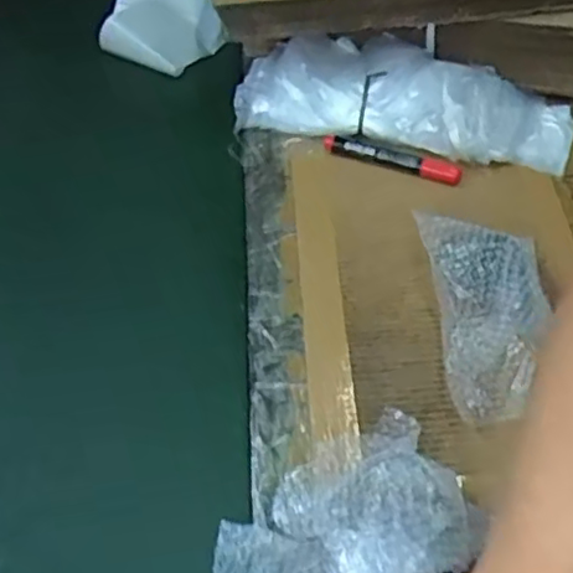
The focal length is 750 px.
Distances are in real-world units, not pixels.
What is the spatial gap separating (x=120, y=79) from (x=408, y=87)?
1.066 ft

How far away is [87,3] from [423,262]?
57.3 cm

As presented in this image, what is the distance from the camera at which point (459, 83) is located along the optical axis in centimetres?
69.7

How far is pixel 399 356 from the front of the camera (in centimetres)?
59.0

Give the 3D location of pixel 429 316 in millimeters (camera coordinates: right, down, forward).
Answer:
(118, 25, 617)

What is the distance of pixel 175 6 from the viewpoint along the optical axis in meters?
0.869

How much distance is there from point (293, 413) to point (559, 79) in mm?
431

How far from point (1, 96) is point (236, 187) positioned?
276 millimetres

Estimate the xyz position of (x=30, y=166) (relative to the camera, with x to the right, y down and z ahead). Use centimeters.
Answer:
(-26.9, -12.6, 78.1)

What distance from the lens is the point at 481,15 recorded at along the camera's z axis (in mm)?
694

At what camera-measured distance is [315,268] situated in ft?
2.125

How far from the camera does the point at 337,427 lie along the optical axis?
0.555m

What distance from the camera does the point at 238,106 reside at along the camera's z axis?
2.549ft

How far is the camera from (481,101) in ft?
2.319

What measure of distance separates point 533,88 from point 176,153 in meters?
0.373

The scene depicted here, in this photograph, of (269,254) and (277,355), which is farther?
(269,254)

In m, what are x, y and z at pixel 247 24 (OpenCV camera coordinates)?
(-0.036, -0.241, 0.686)

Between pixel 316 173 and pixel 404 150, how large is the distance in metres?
0.084

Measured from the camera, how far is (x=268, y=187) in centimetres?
71.3

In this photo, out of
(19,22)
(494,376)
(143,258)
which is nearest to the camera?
(494,376)

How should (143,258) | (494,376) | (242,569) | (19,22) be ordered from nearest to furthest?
(242,569), (494,376), (143,258), (19,22)

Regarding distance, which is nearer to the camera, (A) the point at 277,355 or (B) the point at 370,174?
(A) the point at 277,355

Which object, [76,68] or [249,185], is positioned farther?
[76,68]
